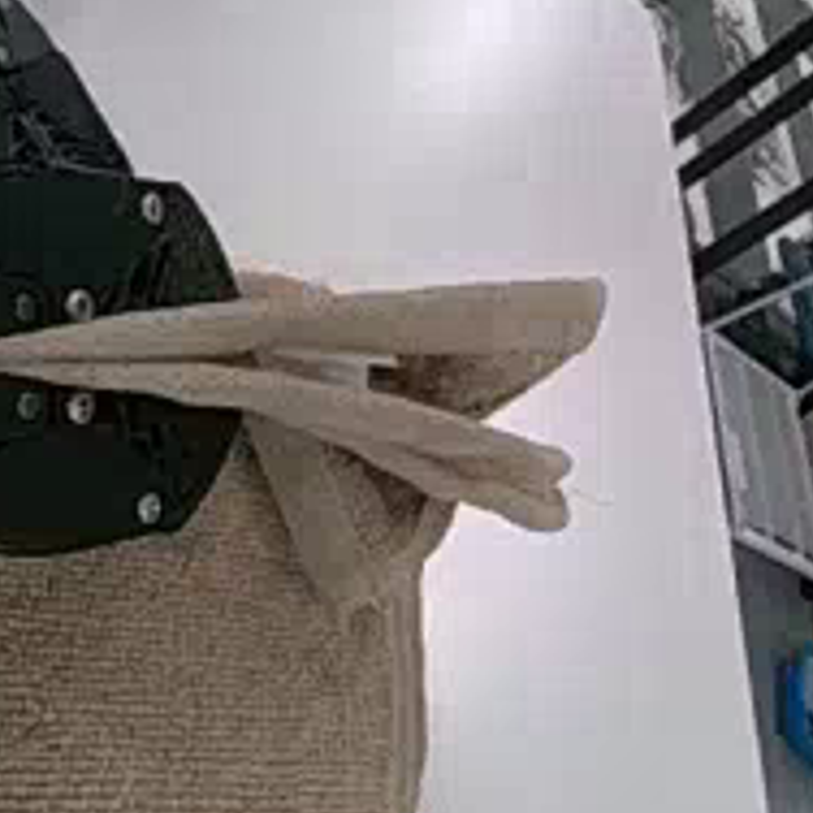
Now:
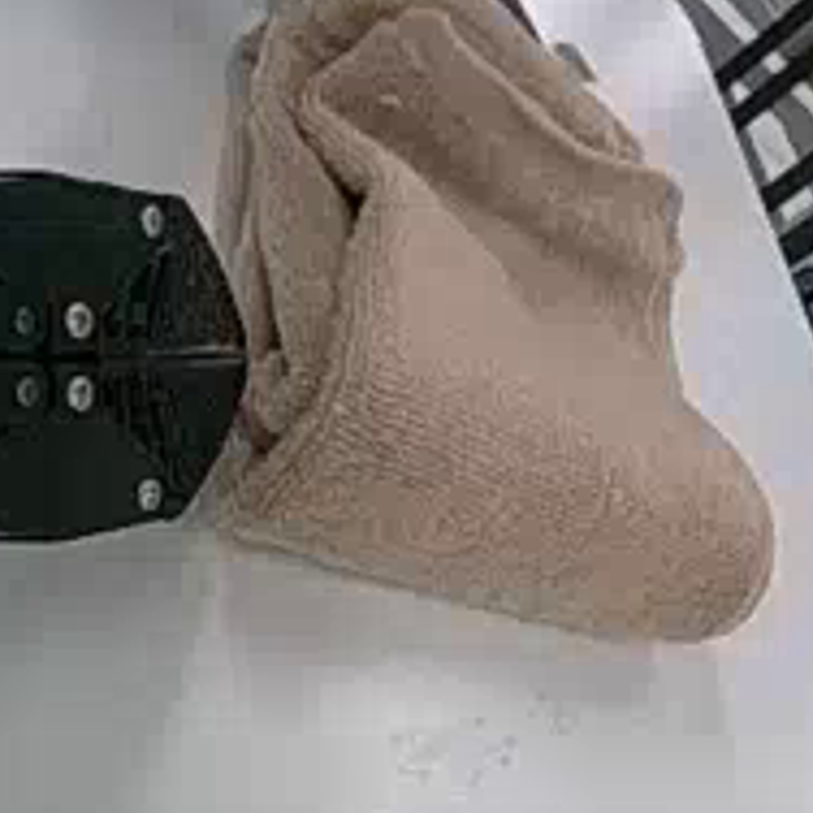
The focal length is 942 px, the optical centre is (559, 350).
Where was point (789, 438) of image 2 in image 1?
[619, 588]
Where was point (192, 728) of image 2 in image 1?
out of view
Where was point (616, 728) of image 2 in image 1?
out of view
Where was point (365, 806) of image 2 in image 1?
out of view
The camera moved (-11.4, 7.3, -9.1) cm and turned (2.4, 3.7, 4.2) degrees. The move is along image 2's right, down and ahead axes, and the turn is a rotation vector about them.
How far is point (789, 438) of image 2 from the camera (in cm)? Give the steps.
Match in image 1: (619, 588)
Lens distortion: small
With the camera's turn undone = (619, 588) rotated by (-2.4, -3.7, -4.2) degrees = (577, 627)
Parallax in x = 577 - 789 = -212 px
Pixels from centre = 577 - 559 = 18 px
Depth = (focal length · move right - pixels from centre · move ahead) / parallax = (942 · (-11.4) - 18 · (-9.1)) / (-212) = (-10738.8 - (-163.8)) / (-212) = -10575 / (-212) = 49.9 cm
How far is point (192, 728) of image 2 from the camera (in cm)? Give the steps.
Match in image 1: out of view, so can't triangulate
Estimated depth ≈ 19.2 cm
